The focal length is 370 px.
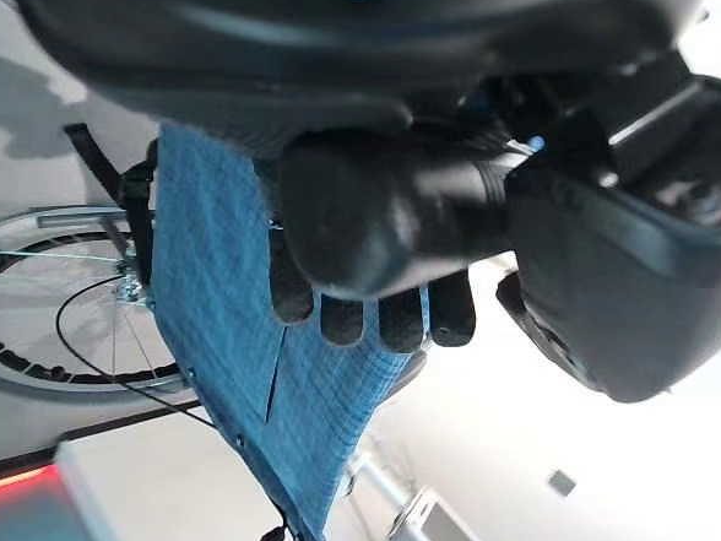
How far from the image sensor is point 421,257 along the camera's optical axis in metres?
0.070

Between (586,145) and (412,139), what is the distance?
0.031 metres

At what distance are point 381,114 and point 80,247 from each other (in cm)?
96.0

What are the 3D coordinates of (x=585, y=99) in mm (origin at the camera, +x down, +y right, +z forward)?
(-28, 37, 60)

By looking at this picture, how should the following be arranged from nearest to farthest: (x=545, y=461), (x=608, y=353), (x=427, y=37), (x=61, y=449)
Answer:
(x=427, y=37)
(x=608, y=353)
(x=61, y=449)
(x=545, y=461)

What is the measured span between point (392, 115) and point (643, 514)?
188.5cm

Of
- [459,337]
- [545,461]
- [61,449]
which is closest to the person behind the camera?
[459,337]

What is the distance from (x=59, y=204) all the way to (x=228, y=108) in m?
0.897

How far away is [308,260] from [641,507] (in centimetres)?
187.2

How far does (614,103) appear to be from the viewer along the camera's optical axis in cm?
5.8

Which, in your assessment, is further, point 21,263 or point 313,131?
point 21,263

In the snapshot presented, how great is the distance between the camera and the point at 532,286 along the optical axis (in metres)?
0.081

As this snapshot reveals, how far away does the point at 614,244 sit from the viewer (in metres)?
0.061

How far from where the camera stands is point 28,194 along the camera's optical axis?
28.15 inches

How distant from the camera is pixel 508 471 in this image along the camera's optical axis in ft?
5.159

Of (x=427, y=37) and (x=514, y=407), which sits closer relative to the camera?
(x=427, y=37)

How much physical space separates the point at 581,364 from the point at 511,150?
0.051m

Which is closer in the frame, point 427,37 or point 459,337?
point 427,37

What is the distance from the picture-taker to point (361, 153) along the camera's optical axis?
68 millimetres

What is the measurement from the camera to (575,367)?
3.21 inches

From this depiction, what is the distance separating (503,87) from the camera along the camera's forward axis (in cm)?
6.7

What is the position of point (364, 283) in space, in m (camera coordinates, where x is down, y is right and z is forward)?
(0.003, 0.001, 0.070)

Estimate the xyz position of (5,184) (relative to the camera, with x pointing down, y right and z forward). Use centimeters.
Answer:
(-15.1, -62.4, 68.6)
